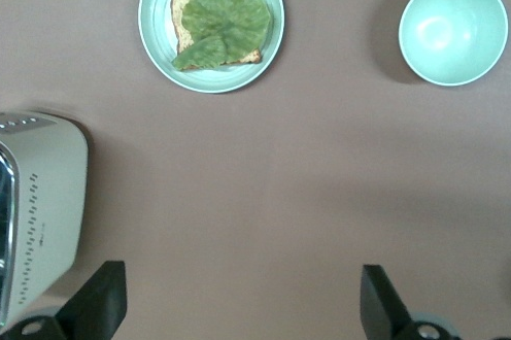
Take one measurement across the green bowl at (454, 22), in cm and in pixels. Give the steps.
Real size ≈ 13.3 cm
Edges: (399, 30), (507, 30)
Size in pixels = 507 − 399 = 108 px
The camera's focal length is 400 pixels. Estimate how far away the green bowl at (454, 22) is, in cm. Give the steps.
Distance = focal length × real size ÷ size in pixels = 400 × 13.3 ÷ 108 = 49.3 cm
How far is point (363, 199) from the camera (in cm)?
59.1
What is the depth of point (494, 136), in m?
0.57
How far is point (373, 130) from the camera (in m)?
0.57
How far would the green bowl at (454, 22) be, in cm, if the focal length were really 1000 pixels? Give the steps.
Distance = focal length × real size ÷ size in pixels = 1000 × 13.3 ÷ 108 = 123.1 cm
